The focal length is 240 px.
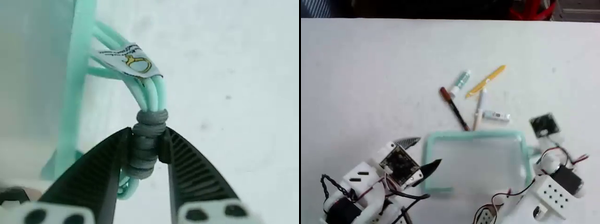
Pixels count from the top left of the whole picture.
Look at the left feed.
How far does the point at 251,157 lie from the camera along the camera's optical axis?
0.223 metres

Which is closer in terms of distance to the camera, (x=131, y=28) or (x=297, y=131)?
(x=131, y=28)

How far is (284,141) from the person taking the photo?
9.10 inches

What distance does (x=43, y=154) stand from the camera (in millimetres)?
167

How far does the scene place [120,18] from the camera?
160 mm

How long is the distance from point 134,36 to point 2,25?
3.18 inches

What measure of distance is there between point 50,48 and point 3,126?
5.9 cm

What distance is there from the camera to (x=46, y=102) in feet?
0.524

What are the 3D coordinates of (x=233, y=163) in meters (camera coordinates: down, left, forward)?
(0.048, -0.077, 0.217)

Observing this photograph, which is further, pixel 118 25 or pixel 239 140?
pixel 239 140

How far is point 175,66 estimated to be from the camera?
0.590 ft

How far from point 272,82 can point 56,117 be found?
7.22 inches

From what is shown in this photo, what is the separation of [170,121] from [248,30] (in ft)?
0.322

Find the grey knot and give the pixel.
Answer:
(148, 145)

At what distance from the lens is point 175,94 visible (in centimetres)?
18.6

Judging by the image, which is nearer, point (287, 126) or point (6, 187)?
point (6, 187)

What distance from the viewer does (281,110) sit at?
0.727 feet

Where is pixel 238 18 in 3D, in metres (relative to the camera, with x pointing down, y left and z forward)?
(-0.075, -0.071, 0.186)
